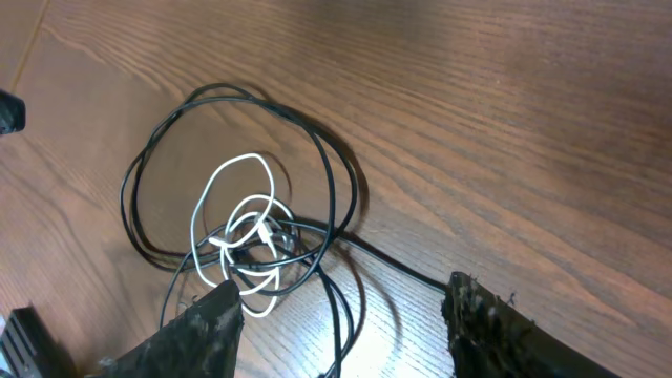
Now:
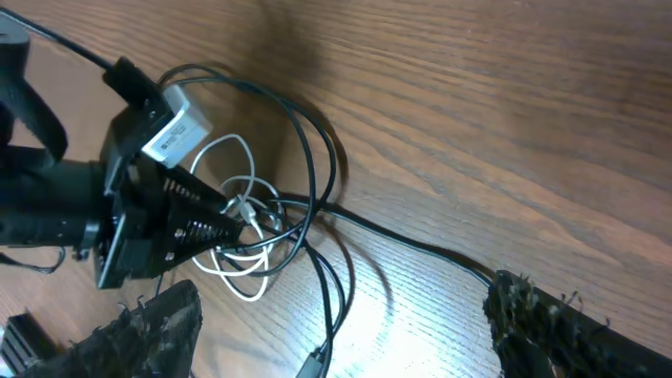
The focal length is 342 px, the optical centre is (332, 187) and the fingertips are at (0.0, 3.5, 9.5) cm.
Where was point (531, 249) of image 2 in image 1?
[545, 299]
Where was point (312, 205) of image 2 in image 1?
[330, 231]
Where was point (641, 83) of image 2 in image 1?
[662, 149]
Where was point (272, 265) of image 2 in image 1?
[282, 285]
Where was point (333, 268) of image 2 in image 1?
[344, 296]
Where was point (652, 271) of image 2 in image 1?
[666, 335]
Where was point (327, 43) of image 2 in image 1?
[358, 78]
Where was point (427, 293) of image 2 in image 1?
[437, 332]
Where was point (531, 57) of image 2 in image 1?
[557, 113]
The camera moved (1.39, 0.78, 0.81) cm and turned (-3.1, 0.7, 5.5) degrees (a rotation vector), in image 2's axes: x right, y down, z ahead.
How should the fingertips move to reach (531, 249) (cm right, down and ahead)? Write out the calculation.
Same point in image 1: (545, 299)
Lens distortion: small
With the camera's turn undone = (545, 299) rotated by (3.1, -0.7, -5.5) degrees = (545, 258)
Shift in x = 545 - 531 = 14 px
Pixels from centre = 545 - 332 = 213 px
Depth = (focal length * move right - pixels from centre * move ahead) / shift = (342 * 1.39 - 213 * 0.81) / 14 = (475.38 - 172.53) / 14 = 302.85 / 14 = 21.6 cm
Right of the camera ≈ 12.7 cm
Down from the camera ≈ 4.0 cm
From the fingertips = (right, down, depth) - fingertips = (12.7, 4.0, 21.6) - (0.0, 3.5, 9.5) = (12.7, 0.5, 12.1) cm
Between the fingers? no
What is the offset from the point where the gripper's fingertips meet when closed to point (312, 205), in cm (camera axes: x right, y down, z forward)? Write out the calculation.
Same point in image 1: (330, 231)
Lens distortion: small
With the camera's turn undone = (330, 231) rotated by (3.1, -0.7, -5.5) degrees = (329, 213)
Shift in x = 329 - 312 = 17 px
Pixels from centre = 329 - 332 = -3 px
Depth = (focal length * move right - pixels from centre * move ahead) / shift = (342 * 1.39 - (-3) * 0.81) / 17 = (475.38 - (-2.43)) / 17 = 477.81 / 17 = 28.1 cm
Right of the camera = (x - centre x) * depth / focal length = (312 - 332) * 28.1 / 342 = -1.6 cm
Down from the camera = (y - centre y) * depth / focal length = (205 - 187) * 28.1 / 342 = 1.5 cm
From the fingertips = (right, down, depth) - fingertips = (-1.6, 1.5, 28.1) - (0.0, 3.5, 9.5) = (-1.6, -2.0, 18.6) cm
Between the fingers? no
